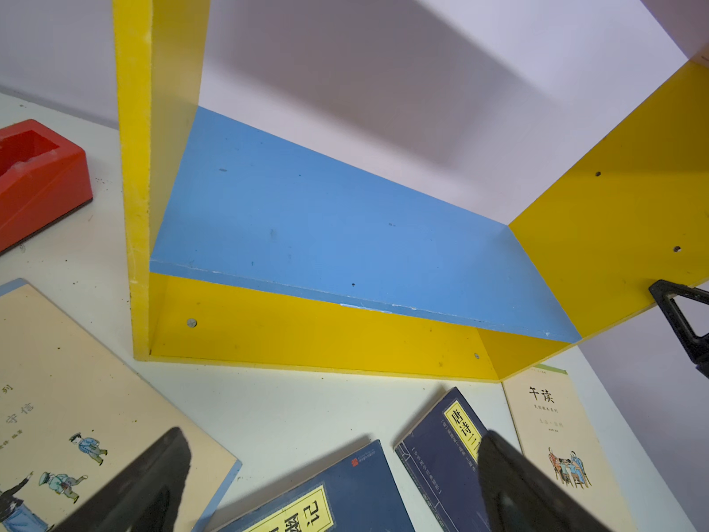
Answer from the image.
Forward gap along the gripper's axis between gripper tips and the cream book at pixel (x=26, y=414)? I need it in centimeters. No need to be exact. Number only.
10
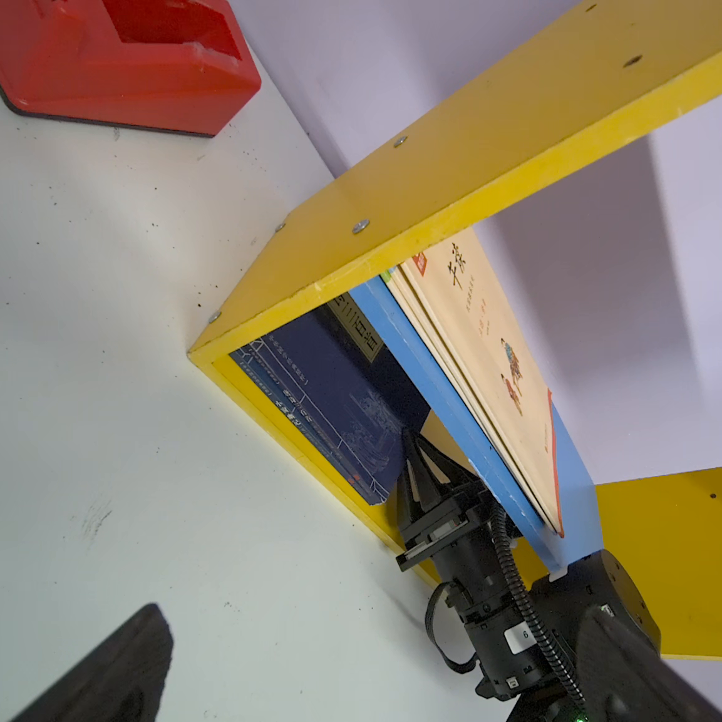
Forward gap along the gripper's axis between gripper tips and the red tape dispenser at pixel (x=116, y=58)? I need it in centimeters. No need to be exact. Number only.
22
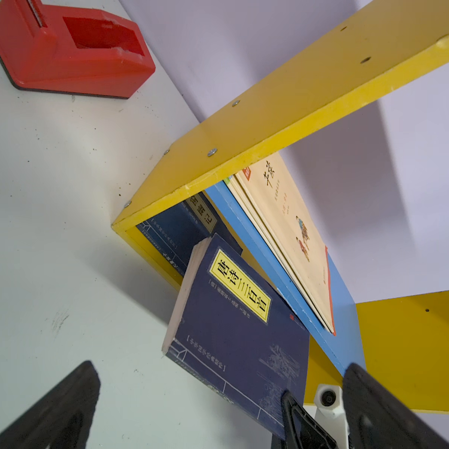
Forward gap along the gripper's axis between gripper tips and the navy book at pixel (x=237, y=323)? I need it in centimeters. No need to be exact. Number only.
12
